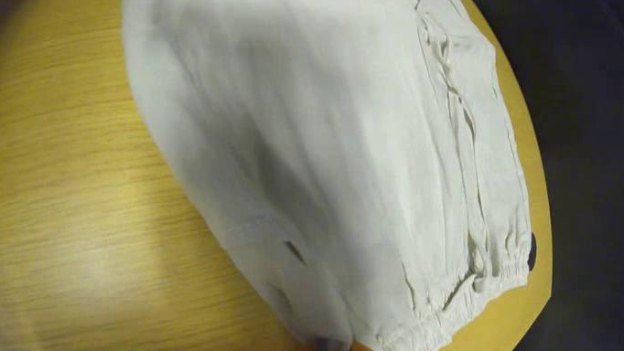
The point at (386, 338) sits 13.5 cm from the camera.
The distance from the point at (386, 338) to the point at (551, 237) is 42.1 cm.
From the lens, the point at (446, 274) is about 16.6 cm away.
Seen from the camera, the point at (242, 81) lies at a depth of 12.4 cm.
